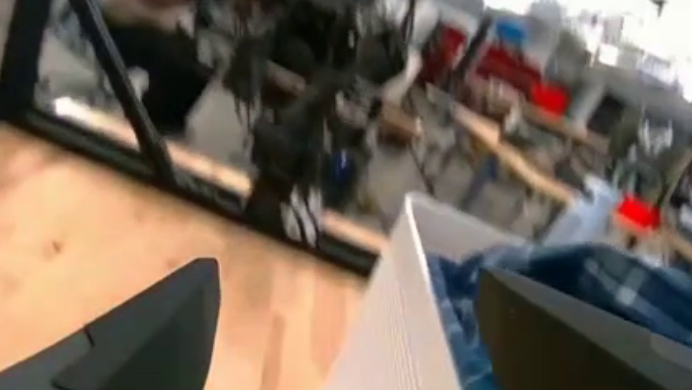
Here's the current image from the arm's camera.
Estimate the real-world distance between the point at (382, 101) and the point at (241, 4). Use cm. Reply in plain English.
The distance of the point at (382, 101) from the point at (241, 4) is about 15.6 cm.

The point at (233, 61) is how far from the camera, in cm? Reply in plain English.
From the viewpoint of this photo, the point at (233, 61) is 49.2 cm away.

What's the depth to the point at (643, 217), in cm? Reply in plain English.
The distance between the lens and the point at (643, 217) is 279.6 cm.

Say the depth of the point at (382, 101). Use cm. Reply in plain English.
In this image, the depth of the point at (382, 101) is roughly 51.2 cm.

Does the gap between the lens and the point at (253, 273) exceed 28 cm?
yes

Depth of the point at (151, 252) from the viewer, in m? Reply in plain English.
The estimated depth of the point at (151, 252) from the camera is 0.562 m.

